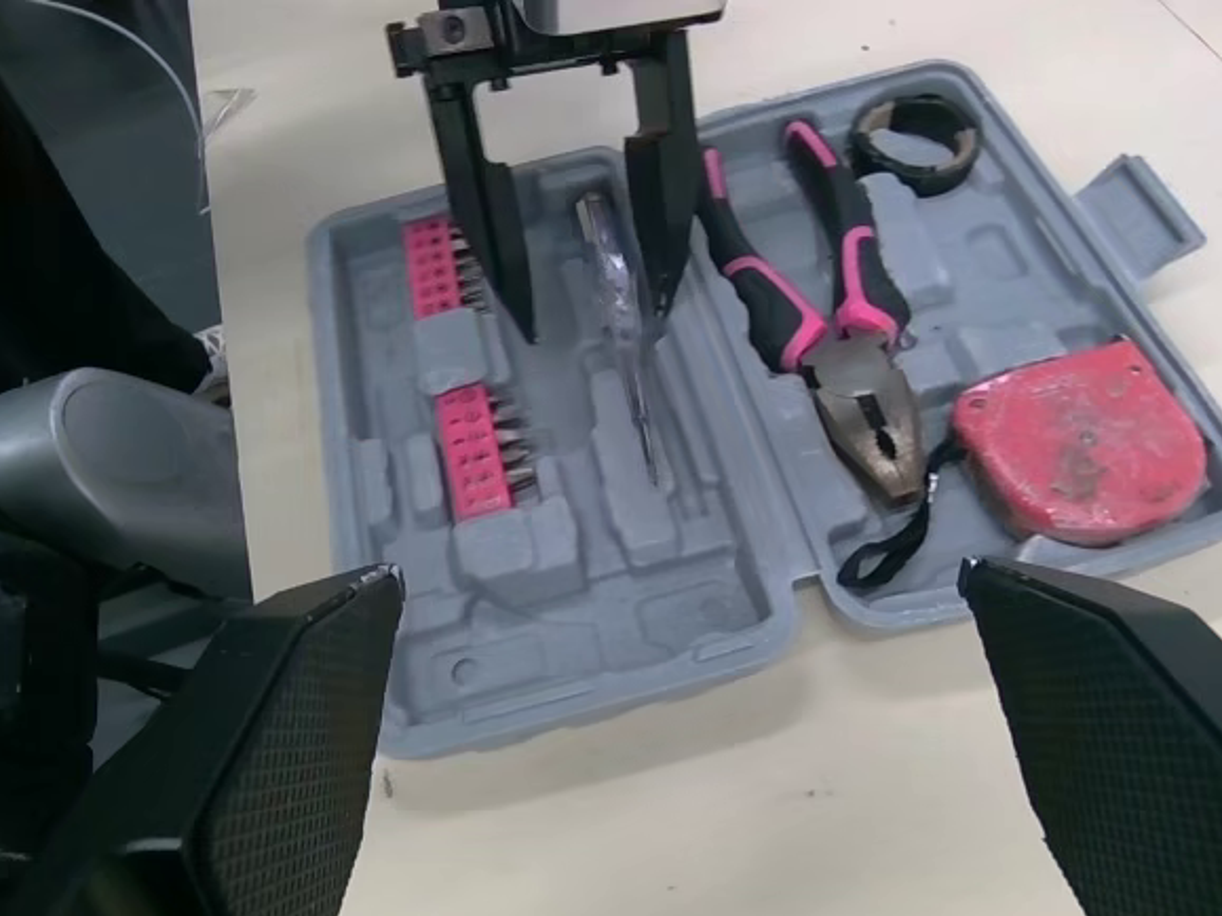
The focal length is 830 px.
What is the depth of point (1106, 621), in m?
0.07
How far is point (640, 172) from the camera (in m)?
0.24
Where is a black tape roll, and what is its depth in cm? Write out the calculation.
Position in the image: (933, 117)
Edge pixels: (857, 119), (974, 162)
Apparent size = √((974 - 857)² + (162 - 119)²) = 125 px
Actual size ≈ 4.4 cm
Distance from the camera = focal length × actual size / apparent size = 830 × 4.4 / 125 = 29.2 cm
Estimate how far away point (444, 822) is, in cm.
21.4
